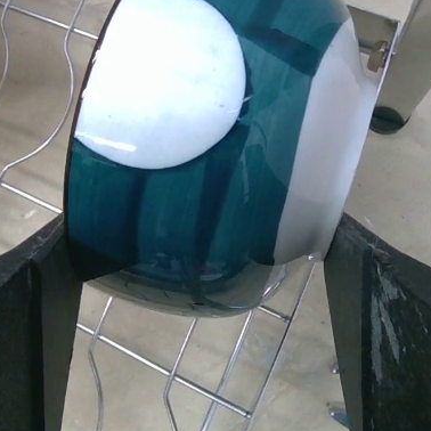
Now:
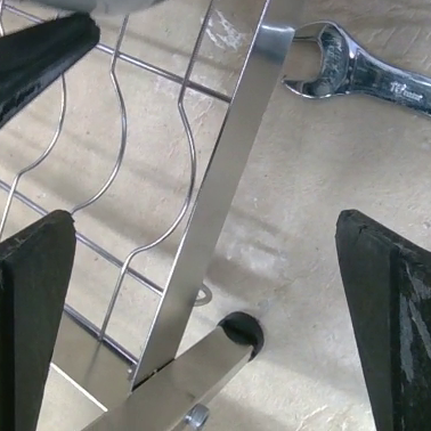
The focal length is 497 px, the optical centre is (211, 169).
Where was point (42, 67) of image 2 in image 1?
moved
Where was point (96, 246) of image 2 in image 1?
out of view
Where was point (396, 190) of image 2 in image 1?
out of view
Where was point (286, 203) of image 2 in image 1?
out of view
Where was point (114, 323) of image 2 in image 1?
out of view
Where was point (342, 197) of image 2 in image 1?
out of view
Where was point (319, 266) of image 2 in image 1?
out of view
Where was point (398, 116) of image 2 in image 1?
out of view
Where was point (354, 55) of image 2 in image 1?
hidden
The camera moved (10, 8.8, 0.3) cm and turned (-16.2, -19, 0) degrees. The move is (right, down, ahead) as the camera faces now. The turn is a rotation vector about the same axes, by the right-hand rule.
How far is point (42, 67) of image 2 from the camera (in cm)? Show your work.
In image 1: it moved, so can't triangulate
Depth by eye ~ 13.9 cm
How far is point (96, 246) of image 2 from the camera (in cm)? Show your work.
In image 1: out of view, so can't triangulate
Depth by eye ~ 28.1 cm
